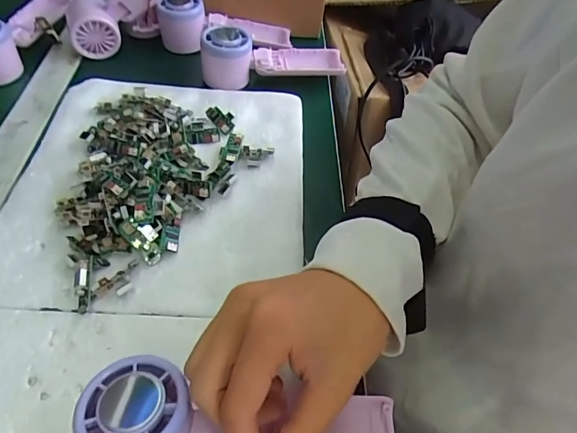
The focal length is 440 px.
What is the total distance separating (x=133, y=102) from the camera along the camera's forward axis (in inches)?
17.92

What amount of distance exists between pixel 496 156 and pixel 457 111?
99mm

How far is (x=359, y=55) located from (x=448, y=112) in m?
0.288

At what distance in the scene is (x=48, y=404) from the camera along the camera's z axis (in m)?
0.279

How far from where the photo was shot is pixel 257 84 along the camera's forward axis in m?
0.520

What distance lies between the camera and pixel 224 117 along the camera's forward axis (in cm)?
44.3

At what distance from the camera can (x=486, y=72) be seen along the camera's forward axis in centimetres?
30.9

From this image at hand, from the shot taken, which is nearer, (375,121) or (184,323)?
(184,323)

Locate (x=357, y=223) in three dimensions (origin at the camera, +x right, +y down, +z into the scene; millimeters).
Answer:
(45, 4, 288)

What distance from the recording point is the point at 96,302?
0.321 meters

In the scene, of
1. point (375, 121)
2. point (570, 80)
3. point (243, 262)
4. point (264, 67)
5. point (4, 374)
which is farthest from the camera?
point (375, 121)

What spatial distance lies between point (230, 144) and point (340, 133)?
0.857ft

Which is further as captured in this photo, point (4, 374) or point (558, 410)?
point (4, 374)

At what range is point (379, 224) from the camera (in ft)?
0.930

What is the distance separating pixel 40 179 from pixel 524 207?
1.237 feet

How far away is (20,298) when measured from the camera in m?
0.322

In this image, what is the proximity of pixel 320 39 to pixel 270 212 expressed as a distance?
0.310 metres

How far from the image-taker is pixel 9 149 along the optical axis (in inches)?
16.35

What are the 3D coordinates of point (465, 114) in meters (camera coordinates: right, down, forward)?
(0.137, -0.079, 0.338)

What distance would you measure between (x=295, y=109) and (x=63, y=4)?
0.333 metres

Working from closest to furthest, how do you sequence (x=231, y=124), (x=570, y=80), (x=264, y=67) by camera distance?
(x=570, y=80), (x=231, y=124), (x=264, y=67)

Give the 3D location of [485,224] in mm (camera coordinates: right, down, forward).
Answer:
(119, 4, 268)

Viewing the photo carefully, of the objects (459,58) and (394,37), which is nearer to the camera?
(459,58)
